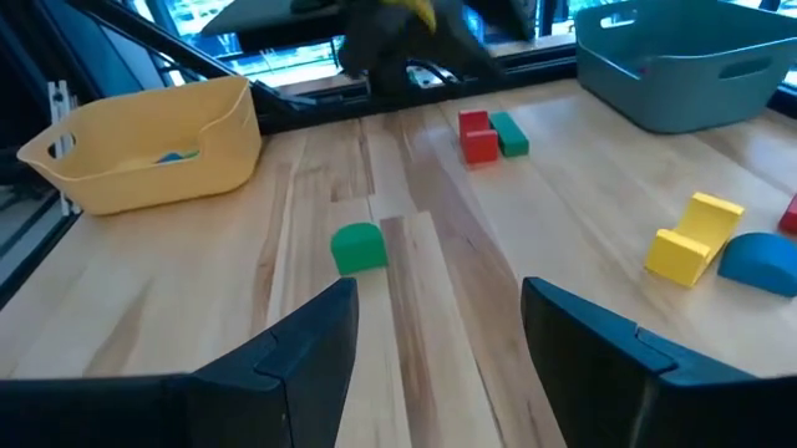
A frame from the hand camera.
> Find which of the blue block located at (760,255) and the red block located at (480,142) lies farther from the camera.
red block
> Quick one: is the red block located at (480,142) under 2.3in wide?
yes
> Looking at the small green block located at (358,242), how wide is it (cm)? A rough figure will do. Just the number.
4
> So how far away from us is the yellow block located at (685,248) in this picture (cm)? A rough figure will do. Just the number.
24
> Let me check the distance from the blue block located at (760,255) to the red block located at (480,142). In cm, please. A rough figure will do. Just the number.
23
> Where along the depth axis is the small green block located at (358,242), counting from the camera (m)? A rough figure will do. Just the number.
0.29
